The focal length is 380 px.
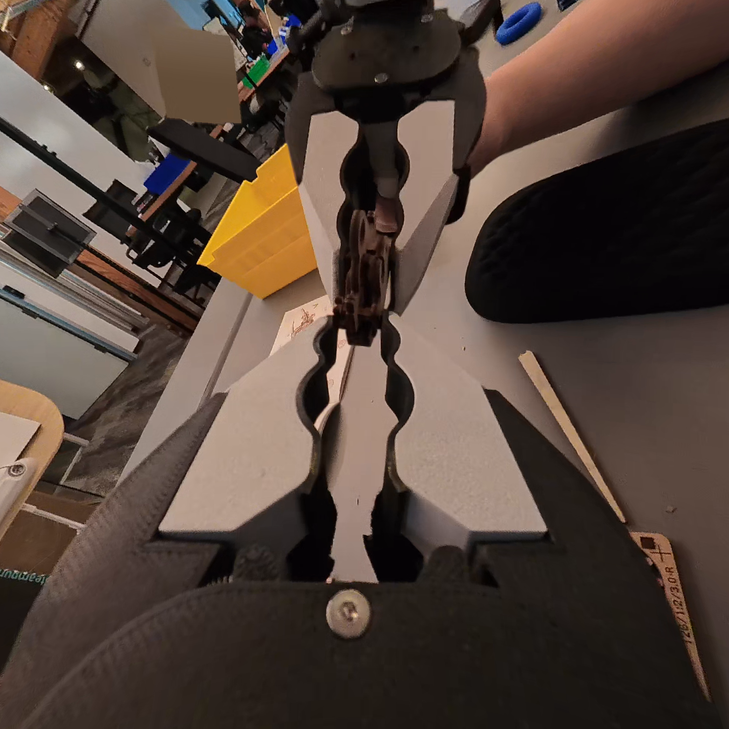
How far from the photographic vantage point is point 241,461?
0.08 meters

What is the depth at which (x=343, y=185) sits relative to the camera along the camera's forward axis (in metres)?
0.16

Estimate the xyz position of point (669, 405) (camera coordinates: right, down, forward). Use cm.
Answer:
(14.2, 1.8, 17.8)

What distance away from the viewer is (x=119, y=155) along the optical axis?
4829 mm

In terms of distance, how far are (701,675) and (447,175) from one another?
0.20 metres

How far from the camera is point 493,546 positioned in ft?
0.21

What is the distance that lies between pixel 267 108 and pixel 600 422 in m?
4.62

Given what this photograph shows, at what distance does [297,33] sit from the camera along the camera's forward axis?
855mm

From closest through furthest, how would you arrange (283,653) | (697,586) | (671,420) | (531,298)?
(283,653) → (697,586) → (671,420) → (531,298)

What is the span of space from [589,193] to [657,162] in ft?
0.12

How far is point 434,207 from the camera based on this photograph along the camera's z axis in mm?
152

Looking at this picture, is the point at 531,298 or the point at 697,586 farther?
the point at 531,298

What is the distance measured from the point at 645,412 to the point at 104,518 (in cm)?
21.4

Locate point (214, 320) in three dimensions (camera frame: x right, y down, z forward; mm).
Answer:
(-267, -80, 660)

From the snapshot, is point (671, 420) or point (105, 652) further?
point (671, 420)

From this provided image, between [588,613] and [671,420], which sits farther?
[671,420]

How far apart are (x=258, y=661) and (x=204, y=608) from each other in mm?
10

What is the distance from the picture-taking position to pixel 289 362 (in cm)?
10.6

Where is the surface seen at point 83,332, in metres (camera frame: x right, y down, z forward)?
(-2.716, -0.321, 3.576)

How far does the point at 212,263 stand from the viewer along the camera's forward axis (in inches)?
19.80

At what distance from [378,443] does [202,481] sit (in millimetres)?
211

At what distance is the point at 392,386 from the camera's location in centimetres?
10.6

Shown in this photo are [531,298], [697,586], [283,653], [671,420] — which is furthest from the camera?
[531,298]
